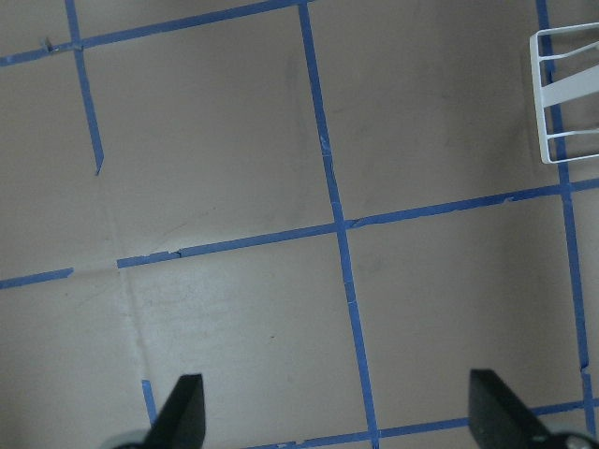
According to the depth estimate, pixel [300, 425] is nineteen inches from the camera.
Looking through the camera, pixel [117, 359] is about twenty inches away.
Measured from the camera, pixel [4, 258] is nineteen inches away.
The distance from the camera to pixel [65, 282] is nineteen inches.
